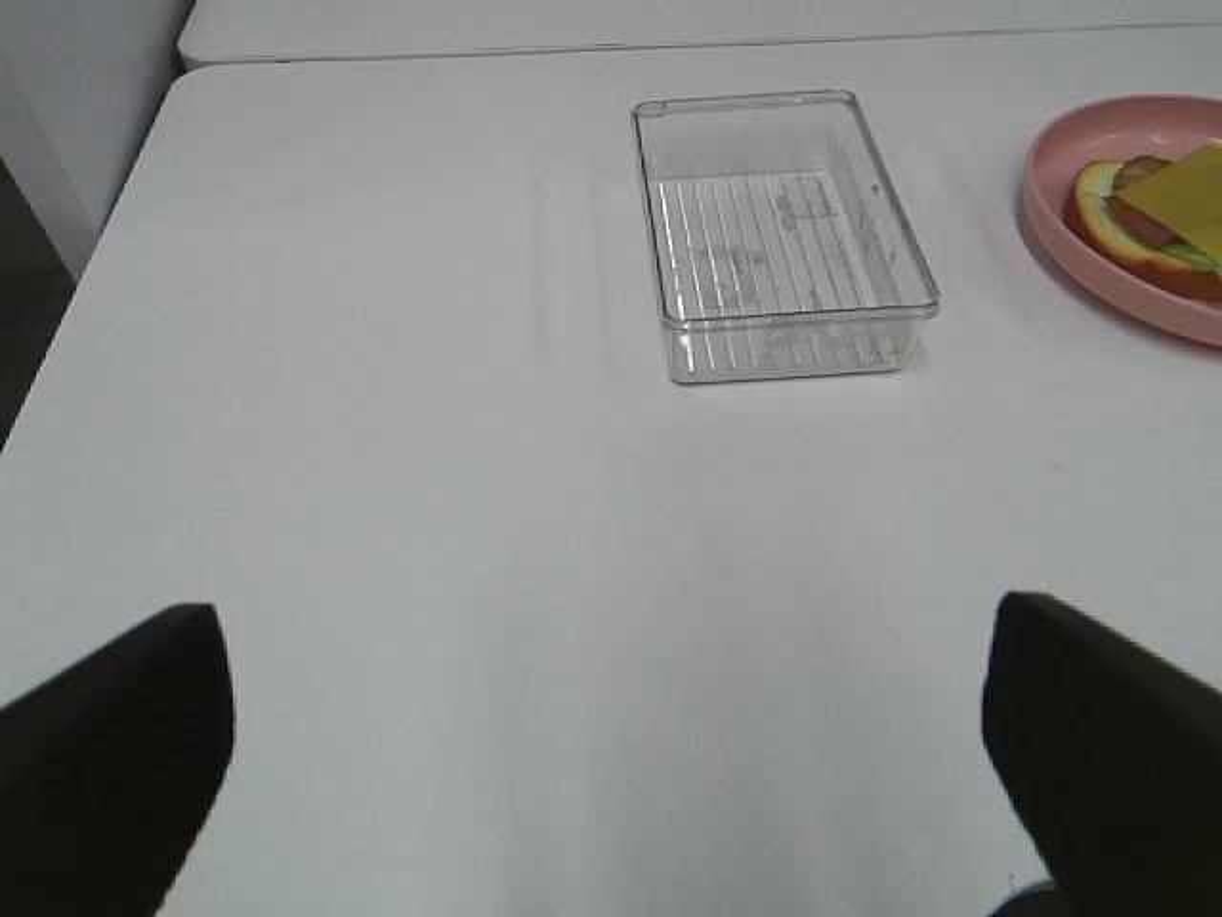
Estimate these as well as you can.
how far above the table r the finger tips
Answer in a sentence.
I'd estimate 24.2cm.
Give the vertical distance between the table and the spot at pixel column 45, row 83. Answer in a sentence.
Its height is 8.0cm.
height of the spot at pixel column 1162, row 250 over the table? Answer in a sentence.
Its height is 2.5cm.
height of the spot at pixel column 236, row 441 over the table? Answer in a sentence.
It's 0.0cm up.
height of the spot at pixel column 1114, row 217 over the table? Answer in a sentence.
Its height is 2.4cm.
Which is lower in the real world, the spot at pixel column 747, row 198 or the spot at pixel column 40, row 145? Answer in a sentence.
The spot at pixel column 747, row 198 is lower.
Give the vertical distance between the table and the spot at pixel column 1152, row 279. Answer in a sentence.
It's 1.6cm up.
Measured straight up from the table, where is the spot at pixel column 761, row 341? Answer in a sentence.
Its height is 2.2cm.
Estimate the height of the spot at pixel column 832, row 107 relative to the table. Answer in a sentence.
Its height is 4.4cm.
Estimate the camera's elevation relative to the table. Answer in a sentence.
It's 35.5cm up.
